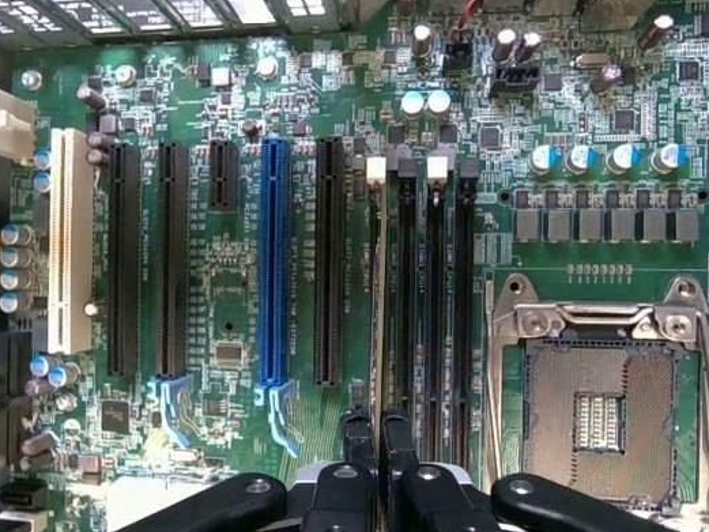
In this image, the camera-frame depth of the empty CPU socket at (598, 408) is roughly 18.8 cm.
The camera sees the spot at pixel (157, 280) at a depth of 20.5 cm.
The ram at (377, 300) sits 19.6 cm from the camera.
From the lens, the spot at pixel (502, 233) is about 19.5 cm away.
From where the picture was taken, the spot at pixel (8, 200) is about 21.7 cm away.
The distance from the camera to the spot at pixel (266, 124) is 20.6 cm.
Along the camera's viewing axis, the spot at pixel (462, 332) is 19.3 cm out.
